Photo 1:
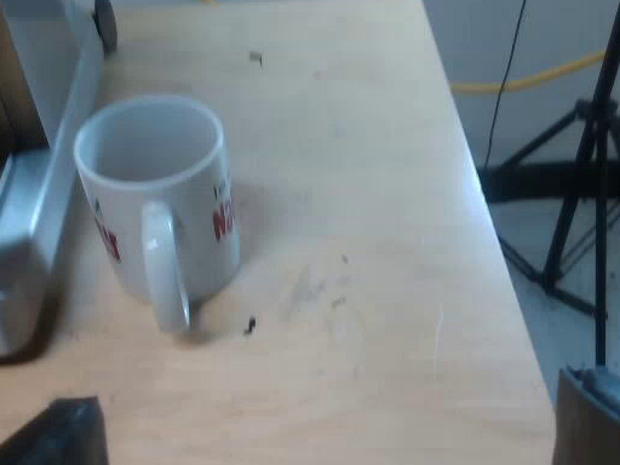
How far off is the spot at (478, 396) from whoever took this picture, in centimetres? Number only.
39.9
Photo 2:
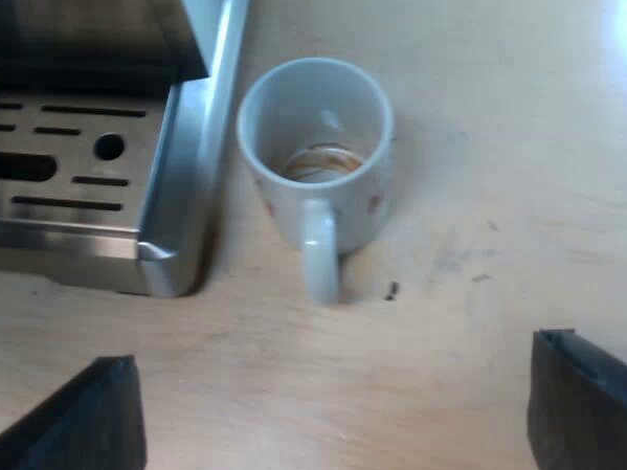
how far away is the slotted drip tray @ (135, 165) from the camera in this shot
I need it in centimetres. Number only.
37.9
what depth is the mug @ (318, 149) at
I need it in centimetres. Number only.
41.5
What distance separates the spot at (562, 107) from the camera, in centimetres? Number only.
44.1
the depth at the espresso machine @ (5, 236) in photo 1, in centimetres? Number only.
42.1
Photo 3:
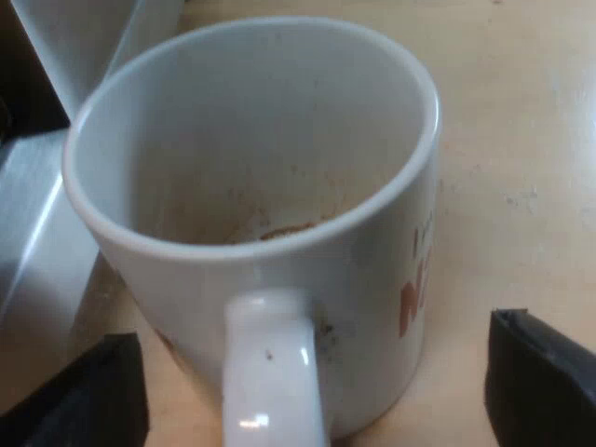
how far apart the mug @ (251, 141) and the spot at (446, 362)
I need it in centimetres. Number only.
9.4
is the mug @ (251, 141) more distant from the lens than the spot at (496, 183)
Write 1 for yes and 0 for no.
0
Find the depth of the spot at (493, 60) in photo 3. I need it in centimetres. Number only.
28.7
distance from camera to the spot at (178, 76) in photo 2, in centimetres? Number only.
40.6
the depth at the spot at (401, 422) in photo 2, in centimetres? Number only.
36.4
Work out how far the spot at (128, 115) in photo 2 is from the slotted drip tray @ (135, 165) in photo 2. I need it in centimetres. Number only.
3.7
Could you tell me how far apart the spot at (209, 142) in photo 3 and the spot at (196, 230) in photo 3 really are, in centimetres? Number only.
2.9
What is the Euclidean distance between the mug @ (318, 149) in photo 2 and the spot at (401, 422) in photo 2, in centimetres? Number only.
17.6
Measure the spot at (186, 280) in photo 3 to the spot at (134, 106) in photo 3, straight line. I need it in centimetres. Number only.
5.7
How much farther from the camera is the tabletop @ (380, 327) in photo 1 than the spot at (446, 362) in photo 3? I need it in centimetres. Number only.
25.2
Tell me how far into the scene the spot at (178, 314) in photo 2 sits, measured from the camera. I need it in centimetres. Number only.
40.0
